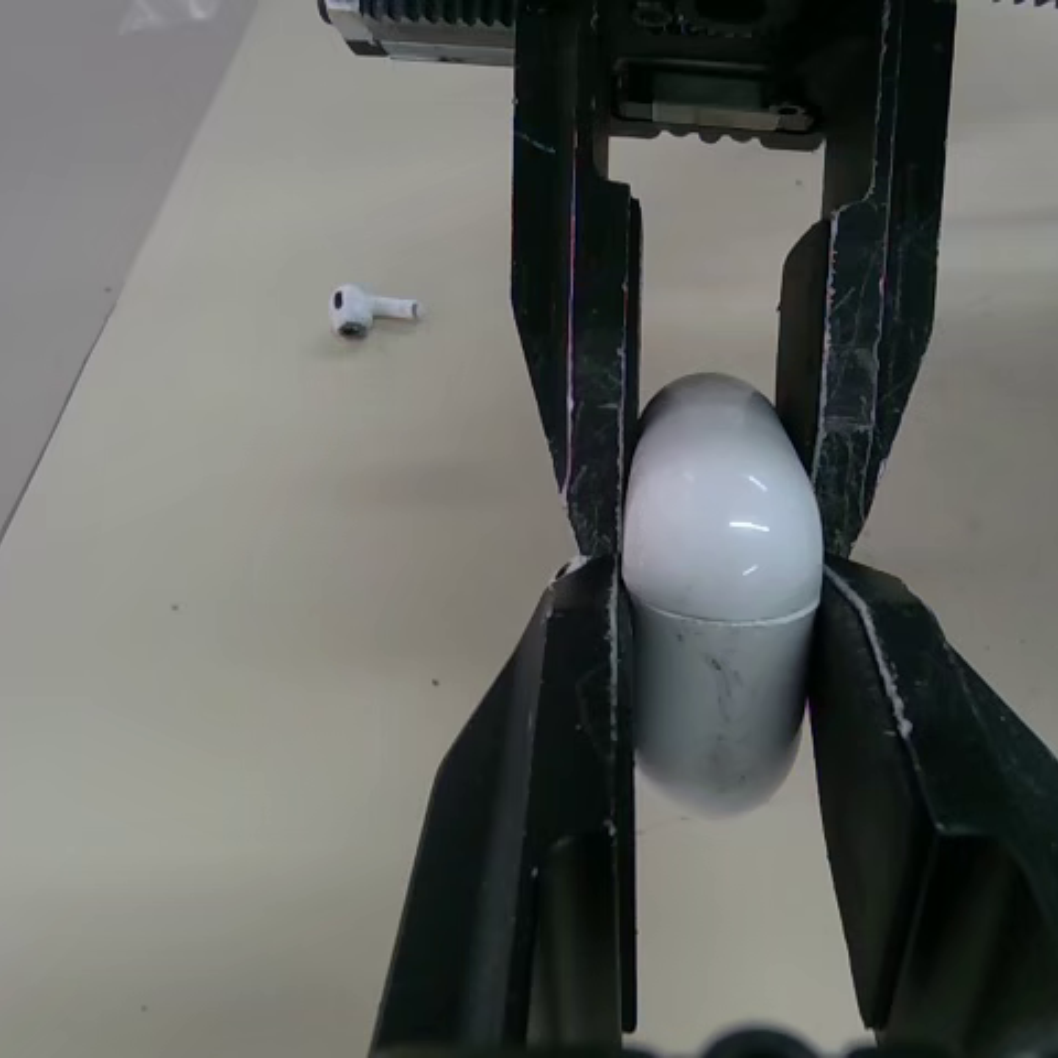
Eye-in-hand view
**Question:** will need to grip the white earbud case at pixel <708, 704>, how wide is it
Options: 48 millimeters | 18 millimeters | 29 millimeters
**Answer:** 18 millimeters

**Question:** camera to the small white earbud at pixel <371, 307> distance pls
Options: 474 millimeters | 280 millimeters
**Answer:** 280 millimeters

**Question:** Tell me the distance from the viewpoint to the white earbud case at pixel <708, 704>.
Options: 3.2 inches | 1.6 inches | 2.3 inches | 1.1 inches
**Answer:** 3.2 inches

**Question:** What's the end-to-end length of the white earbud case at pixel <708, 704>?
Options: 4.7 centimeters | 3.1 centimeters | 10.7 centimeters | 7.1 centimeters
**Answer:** 4.7 centimeters

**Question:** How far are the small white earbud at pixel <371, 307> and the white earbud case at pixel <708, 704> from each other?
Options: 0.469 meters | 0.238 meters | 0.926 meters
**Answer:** 0.238 meters

